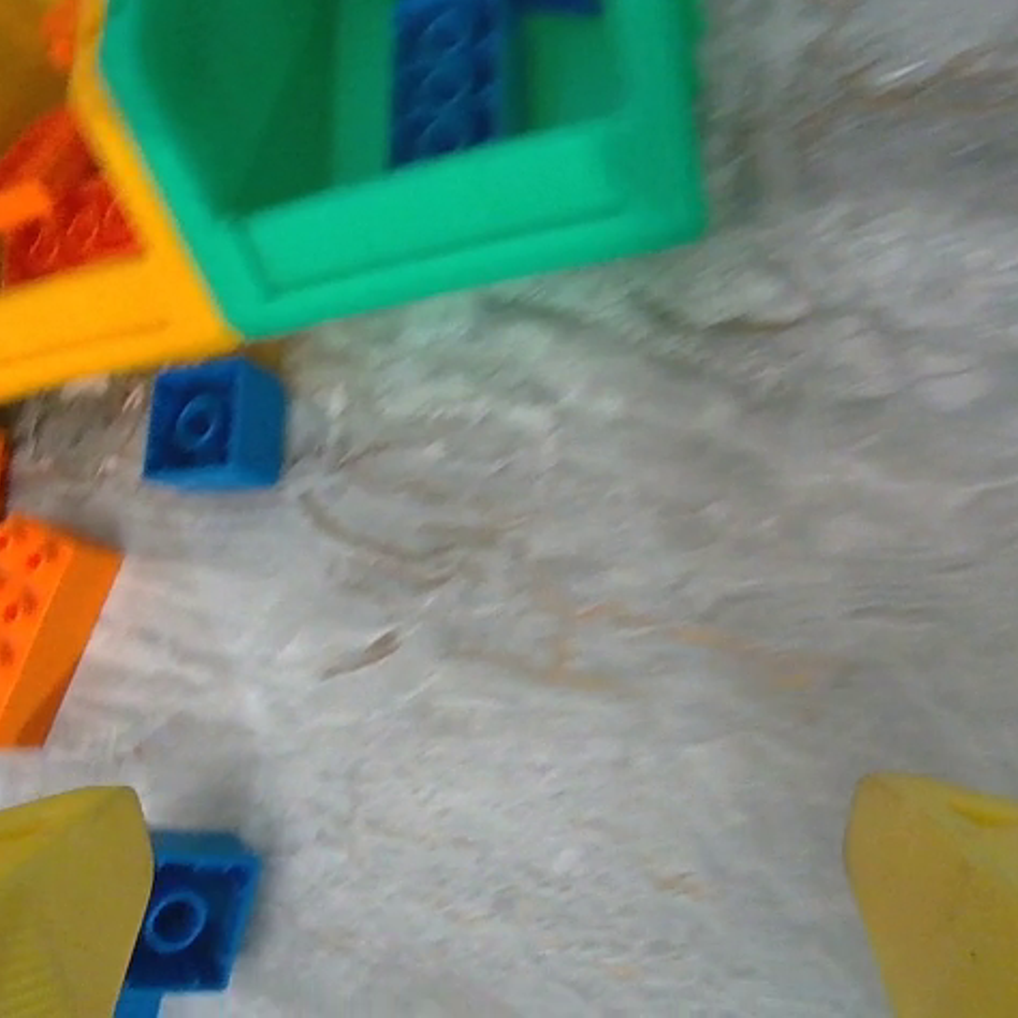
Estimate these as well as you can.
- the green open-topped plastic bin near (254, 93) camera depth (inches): 8.6
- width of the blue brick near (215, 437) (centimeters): 3.7
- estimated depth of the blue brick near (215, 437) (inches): 8.8
